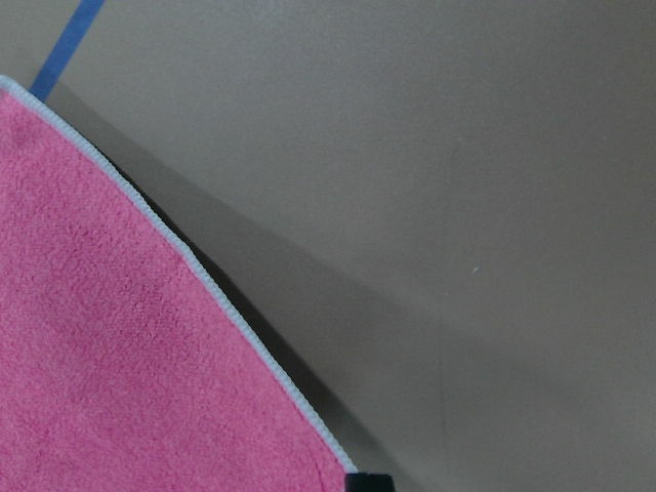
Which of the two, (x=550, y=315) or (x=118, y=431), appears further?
(x=118, y=431)

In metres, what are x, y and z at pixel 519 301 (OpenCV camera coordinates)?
(0.075, 0.023, 0.186)

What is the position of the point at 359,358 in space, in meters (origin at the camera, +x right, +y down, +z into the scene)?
(0.013, 0.049, 0.203)

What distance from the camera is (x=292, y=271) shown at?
20.6 cm

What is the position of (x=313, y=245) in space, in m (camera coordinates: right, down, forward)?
(-0.006, 0.001, 0.202)

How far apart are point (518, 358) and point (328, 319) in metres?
0.078

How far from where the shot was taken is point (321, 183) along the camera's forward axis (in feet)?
0.651

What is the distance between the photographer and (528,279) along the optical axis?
0.605 feet

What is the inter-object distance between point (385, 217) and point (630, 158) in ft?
0.301

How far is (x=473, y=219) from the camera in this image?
0.612 ft

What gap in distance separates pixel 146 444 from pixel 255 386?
58 mm

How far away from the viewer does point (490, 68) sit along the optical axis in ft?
0.586

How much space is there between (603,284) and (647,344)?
28 mm

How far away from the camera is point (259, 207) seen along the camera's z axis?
0.675 ft

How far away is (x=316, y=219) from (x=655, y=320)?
0.135 m

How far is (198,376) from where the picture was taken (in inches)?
7.64

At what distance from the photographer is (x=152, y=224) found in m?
0.204

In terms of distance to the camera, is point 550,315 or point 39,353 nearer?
point 550,315

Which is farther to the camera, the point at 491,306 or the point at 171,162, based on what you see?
the point at 171,162

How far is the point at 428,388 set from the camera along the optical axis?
19.8 cm

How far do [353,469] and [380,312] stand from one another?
2.43 inches
